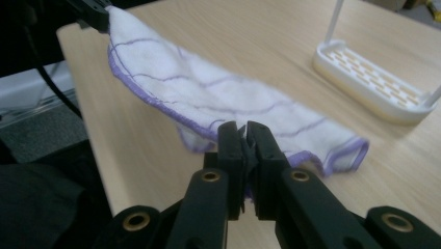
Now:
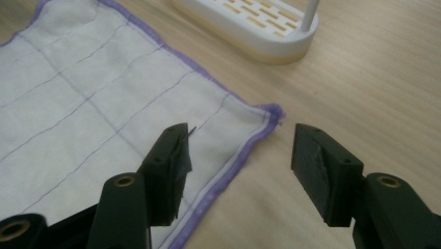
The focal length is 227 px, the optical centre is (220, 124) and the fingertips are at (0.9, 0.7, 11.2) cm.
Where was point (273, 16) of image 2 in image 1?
[395, 90]
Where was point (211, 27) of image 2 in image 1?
[345, 89]
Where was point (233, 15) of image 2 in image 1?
[365, 84]
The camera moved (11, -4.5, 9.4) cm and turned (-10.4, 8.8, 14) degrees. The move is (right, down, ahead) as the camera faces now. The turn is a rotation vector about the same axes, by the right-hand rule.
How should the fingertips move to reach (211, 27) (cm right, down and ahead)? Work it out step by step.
Same point in image 1: (345, 89)
Lens distortion: small
Corrected for the turn = (345, 89) rotated by (10.4, -8.8, -14) degrees = (292, 24)
Disparity in x = 292 - 211 = 81 px
Pixels from centre = 292 - 220 = 72 px
Depth = (focal length * move right - pixels from centre * move ahead) / disparity = (227 * 11 - 72 * 9.4) / 81 = (2497 - 676.8) / 81 = 1820.2 / 81 = 22.5 cm
Right of the camera = (x - centre x) * depth / focal length = (211 - 220) * 22.5 / 227 = -0.9 cm
Down from the camera = (y - centre y) * depth / focal length = (27 - 124) * 22.5 / 227 = -9.6 cm
From the fingertips = (right, down, depth) - fingertips = (-0.9, -9.6, 22.5) - (0.9, 0.7, 11.2) = (-1.8, -10.3, 11.3) cm
Between the fingers? no
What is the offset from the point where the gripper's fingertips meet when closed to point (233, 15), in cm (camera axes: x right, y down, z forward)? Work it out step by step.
Same point in image 1: (365, 84)
Lens distortion: small
Corrected for the turn = (365, 84) rotated by (10.4, -8.8, -14) degrees = (309, 15)
Disparity in x = 309 - 233 = 76 px
Pixels from centre = 309 - 220 = 89 px
Depth = (focal length * move right - pixels from centre * move ahead) / disparity = (227 * 11 - 89 * 9.4) / 76 = (2497 - 836.6) / 76 = 1660.4 / 76 = 21.8 cm
Right of the camera = (x - centre x) * depth / focal length = (233 - 220) * 21.8 / 227 = 1.2 cm
Down from the camera = (y - centre y) * depth / focal length = (15 - 124) * 21.8 / 227 = -10.5 cm
From the fingertips = (right, down, depth) - fingertips = (1.2, -10.5, 21.8) - (0.9, 0.7, 11.2) = (0.3, -11.2, 10.6) cm
Between the fingers? no
